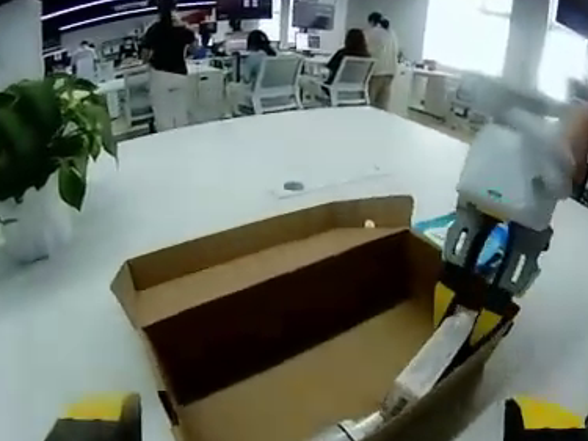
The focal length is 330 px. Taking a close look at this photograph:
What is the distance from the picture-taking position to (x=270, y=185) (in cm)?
63.5

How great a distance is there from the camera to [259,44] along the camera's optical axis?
2.507m

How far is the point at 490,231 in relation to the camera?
24.8 centimetres

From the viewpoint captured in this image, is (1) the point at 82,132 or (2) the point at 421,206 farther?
(2) the point at 421,206

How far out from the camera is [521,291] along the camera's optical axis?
0.220 m

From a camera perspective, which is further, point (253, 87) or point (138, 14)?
point (138, 14)

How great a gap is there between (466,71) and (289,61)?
2.949 metres

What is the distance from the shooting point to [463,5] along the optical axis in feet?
12.248

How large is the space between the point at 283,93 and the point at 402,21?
349.1cm

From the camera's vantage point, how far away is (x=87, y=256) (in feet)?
1.461

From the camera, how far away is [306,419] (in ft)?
0.809

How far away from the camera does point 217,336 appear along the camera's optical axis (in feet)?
0.877

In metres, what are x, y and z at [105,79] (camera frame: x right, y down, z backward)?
(-2.897, -2.183, -4.130)

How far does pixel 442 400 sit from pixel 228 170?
23.51 inches

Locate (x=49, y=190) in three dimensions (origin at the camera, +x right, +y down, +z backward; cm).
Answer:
(-38.2, -5.4, -41.1)

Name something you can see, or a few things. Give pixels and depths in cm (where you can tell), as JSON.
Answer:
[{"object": "box", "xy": [309, 364], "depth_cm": 29.8}, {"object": "glaring window", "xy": [463, 40]}]

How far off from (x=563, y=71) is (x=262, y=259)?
15.629ft

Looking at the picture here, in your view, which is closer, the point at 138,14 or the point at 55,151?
the point at 55,151
